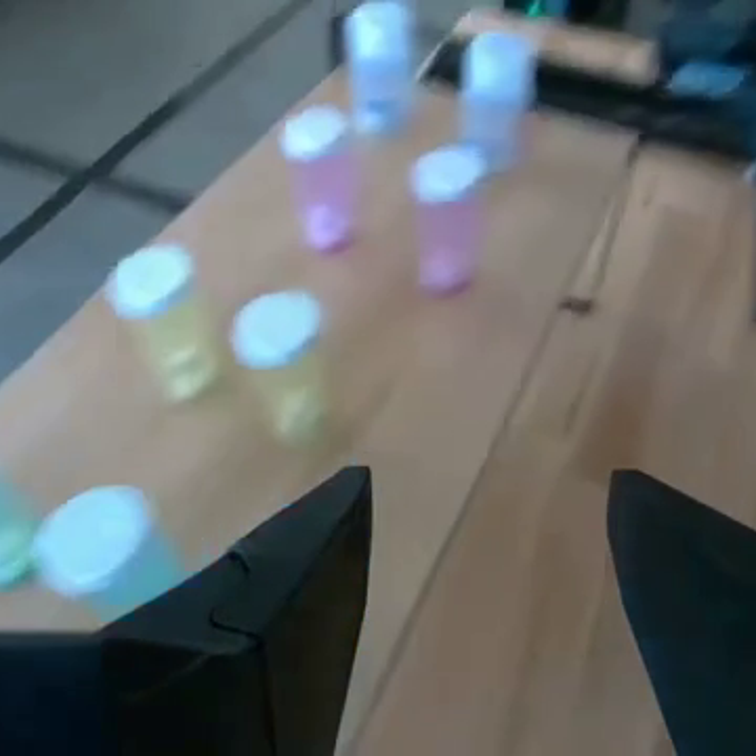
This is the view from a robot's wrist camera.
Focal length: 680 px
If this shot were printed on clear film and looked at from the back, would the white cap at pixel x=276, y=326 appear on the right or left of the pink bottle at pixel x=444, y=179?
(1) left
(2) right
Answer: (2)
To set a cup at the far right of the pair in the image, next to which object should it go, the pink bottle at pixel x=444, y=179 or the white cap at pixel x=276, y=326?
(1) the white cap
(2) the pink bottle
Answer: (2)
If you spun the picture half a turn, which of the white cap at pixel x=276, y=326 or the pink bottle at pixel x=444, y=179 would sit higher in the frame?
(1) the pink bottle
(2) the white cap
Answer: (2)
